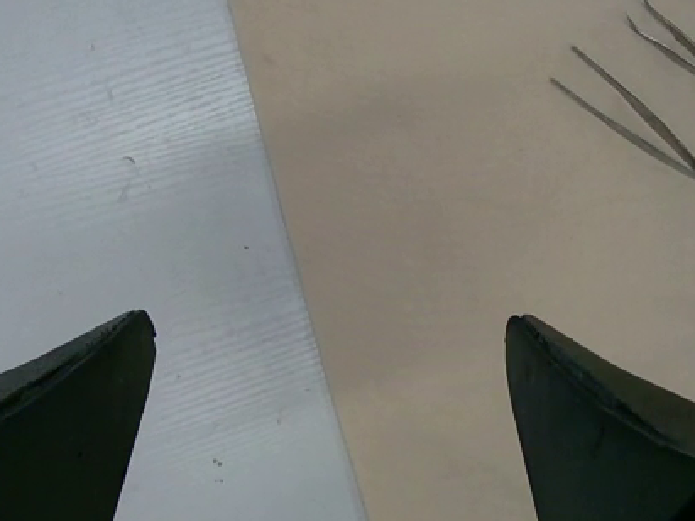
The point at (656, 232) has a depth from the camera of thirty-seven centimetres.
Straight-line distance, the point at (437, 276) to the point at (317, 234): seven centimetres.
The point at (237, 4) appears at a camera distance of thirty-one centimetres.
